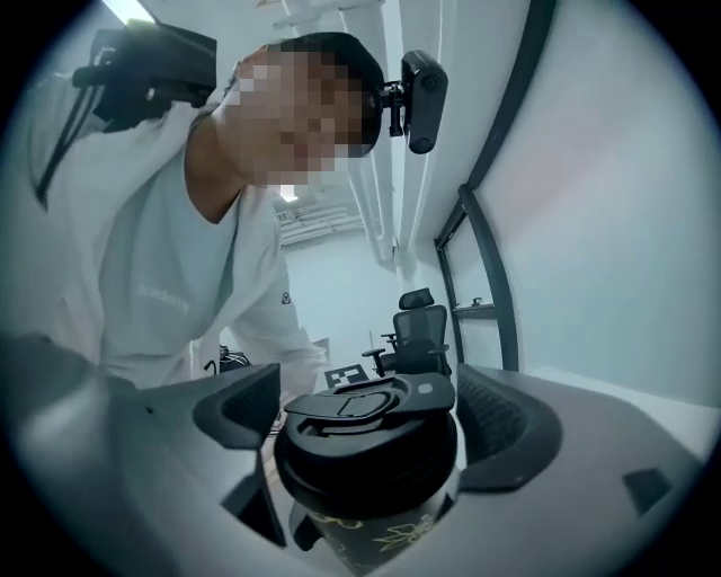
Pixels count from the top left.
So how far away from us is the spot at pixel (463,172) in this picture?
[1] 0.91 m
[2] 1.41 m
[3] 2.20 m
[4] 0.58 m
[1]
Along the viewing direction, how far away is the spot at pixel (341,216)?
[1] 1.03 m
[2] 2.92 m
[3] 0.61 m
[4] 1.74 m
[2]
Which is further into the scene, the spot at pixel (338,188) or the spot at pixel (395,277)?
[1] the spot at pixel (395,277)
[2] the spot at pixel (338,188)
[1]
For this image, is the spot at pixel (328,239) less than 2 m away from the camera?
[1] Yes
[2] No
[2]
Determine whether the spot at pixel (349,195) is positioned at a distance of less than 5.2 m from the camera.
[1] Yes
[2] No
[1]
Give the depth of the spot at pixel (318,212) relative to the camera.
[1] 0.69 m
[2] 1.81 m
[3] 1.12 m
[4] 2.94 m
[4]
